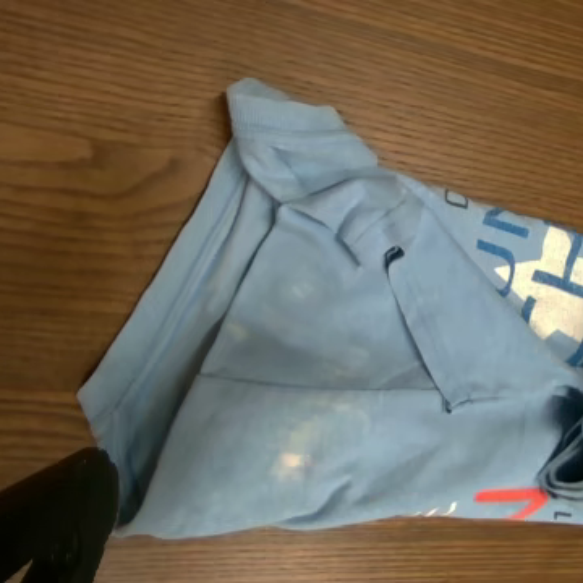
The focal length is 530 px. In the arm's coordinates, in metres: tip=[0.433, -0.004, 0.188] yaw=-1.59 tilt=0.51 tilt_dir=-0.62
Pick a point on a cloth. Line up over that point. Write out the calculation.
Cloth: pixel (392, 355)
Where the gripper would land: (261, 341)
Error right in the picture ≈ 0.071 m
Error up in the picture ≈ -0.010 m
Picture right, in the arm's axes = (cos(yaw), sin(yaw)) = (cos(-1.59), sin(-1.59)) = (-0.019, -1.000)
Picture up, in the arm's axes = (-sin(yaw), cos(yaw)) = (1.000, -0.019)
Move = error right · picture right + error up · picture up = 0.071 · (-0.019, -1.000) + (-0.010) · (1.000, -0.019) = (-0.011, -0.071) m
Goal = tip + move = (0.433, -0.004) + (-0.011, -0.071) = (0.422, -0.075) m
Distance to move = √((-0.011)² + (-0.071)²) = 0.072 m
Already lined up (within 0.02 m)? 0.072 ≥ 0.02, so no
